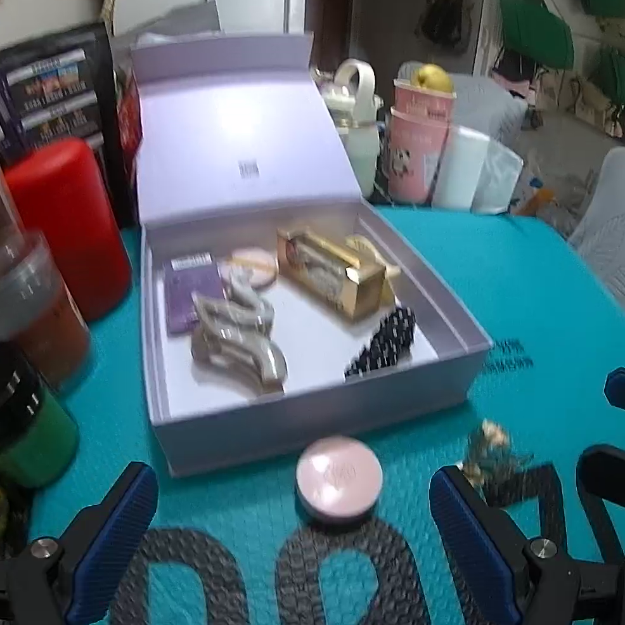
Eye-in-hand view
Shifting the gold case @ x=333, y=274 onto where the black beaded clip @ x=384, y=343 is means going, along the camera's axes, 3 centimetres right, 6 centimetres down and 3 centimetres back.
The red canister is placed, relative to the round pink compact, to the left in this shot.
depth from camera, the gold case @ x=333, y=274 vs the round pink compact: farther
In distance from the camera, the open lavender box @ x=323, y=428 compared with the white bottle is closer.
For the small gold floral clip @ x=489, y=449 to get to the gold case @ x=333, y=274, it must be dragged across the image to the left.
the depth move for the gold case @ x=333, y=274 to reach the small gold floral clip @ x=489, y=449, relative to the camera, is closer
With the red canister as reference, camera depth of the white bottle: farther.
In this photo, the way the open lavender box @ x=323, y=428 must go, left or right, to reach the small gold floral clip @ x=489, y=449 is right.
